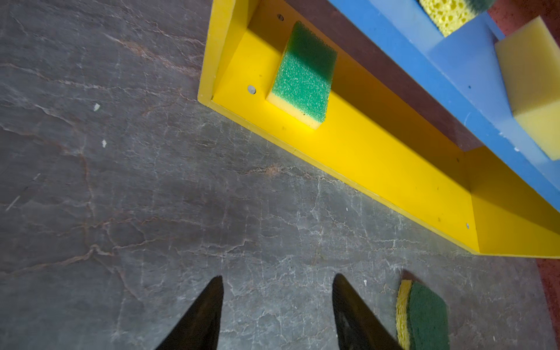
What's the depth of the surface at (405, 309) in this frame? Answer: It's 23.1 centimeters away.
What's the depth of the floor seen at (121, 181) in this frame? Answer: It's 15.1 centimeters away.
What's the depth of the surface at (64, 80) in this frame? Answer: It's 15.1 centimeters away.
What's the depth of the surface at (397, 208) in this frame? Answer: It's 28.1 centimeters away.
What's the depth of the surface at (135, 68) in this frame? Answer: It's 17.7 centimeters away.
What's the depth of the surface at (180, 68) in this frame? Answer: It's 19.6 centimeters away.
